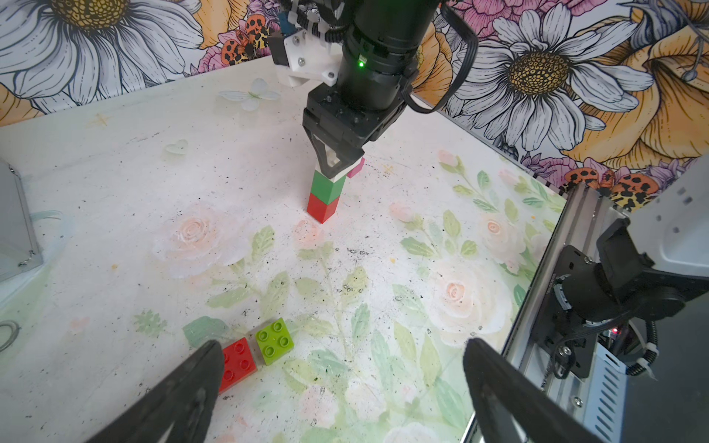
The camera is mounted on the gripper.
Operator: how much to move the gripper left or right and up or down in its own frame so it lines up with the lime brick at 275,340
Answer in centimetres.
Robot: Go 7.6 cm to the left and 14.2 cm down.
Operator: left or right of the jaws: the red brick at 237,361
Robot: That's left.
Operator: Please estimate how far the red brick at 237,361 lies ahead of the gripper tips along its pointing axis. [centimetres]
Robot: 9.6 cm.
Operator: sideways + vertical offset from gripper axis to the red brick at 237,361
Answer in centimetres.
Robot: The sideways and vertical offset from the gripper's axis to the red brick at 237,361 is 10.8 cm to the left and 14.6 cm down.
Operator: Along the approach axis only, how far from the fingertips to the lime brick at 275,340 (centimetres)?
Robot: The lime brick at 275,340: 11.6 cm.
